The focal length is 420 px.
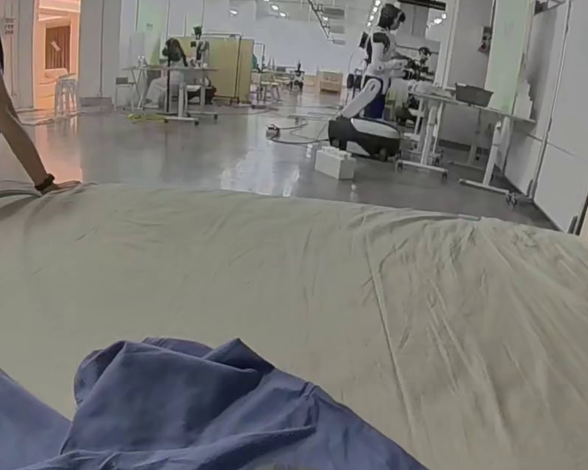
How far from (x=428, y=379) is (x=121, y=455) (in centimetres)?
30.1

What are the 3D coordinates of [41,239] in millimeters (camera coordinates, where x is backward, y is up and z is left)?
(-631, 2, 424)

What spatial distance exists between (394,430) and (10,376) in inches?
14.47

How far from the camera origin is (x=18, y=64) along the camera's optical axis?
18.603ft

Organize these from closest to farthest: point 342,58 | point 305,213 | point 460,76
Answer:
point 305,213 < point 460,76 < point 342,58

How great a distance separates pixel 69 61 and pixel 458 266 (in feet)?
23.105

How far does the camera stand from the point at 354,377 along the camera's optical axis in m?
0.398

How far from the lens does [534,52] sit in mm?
3313

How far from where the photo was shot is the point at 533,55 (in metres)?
3.320

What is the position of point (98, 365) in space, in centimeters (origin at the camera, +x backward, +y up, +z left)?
(-34.3, -11.4, 17.8)

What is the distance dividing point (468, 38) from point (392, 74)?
1758 millimetres

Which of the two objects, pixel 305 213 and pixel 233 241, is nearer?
pixel 233 241

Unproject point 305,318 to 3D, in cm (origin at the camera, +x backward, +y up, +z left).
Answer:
(-49.0, -9.8, -1.4)

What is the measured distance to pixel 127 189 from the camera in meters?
0.917

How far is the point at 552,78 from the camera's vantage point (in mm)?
2924

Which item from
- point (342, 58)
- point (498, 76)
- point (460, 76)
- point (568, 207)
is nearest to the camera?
point (568, 207)

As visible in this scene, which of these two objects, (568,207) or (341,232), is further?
(568,207)

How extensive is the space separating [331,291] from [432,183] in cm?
318.0

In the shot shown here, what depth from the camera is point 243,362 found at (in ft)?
1.220

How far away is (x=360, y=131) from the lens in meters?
3.910

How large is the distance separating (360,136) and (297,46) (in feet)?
9.061

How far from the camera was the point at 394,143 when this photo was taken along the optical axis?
3936mm
